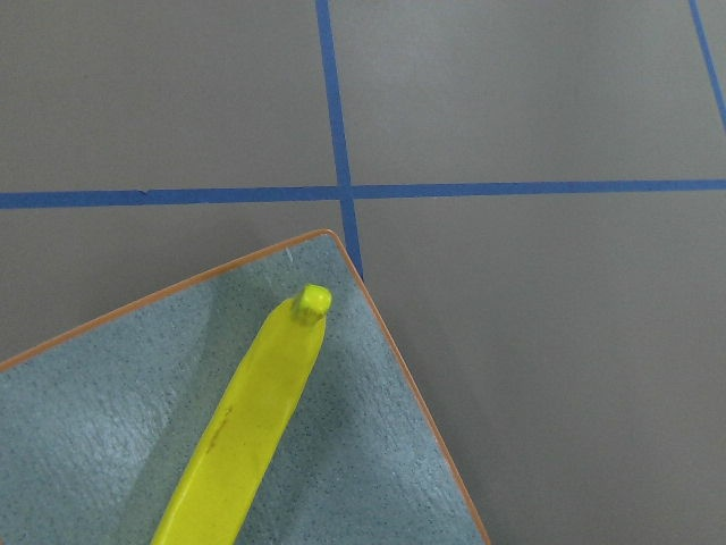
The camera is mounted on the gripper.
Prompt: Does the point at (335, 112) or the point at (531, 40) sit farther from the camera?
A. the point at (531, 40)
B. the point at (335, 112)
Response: A

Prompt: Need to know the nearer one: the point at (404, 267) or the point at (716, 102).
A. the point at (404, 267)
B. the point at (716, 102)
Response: A

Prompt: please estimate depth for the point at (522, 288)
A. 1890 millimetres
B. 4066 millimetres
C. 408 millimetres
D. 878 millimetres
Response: C

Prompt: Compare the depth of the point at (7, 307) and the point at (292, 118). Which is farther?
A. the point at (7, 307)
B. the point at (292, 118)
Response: B

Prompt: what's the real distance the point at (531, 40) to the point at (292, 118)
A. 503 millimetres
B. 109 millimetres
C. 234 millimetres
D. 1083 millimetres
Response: C

